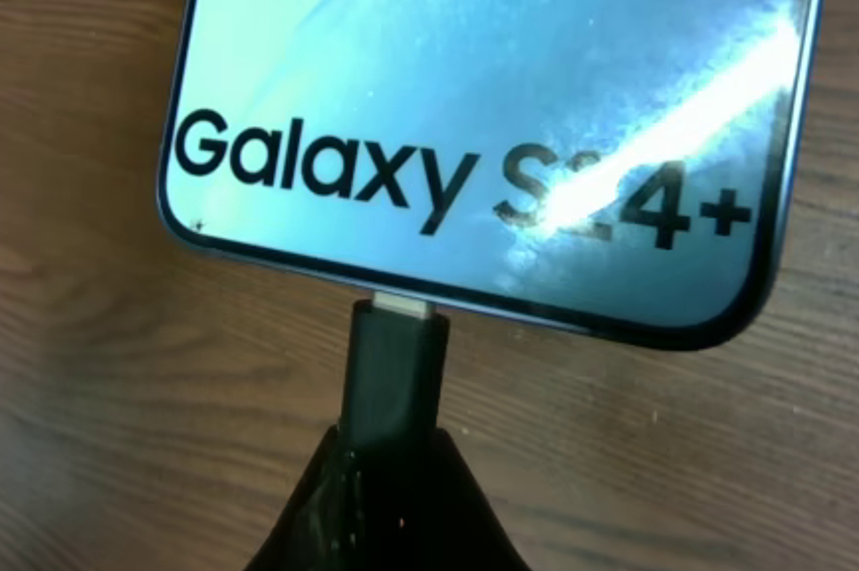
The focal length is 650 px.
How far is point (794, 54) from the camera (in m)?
0.07
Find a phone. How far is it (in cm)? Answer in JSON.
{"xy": [494, 68], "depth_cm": 7.5}
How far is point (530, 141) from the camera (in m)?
0.07
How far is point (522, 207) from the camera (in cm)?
7.3
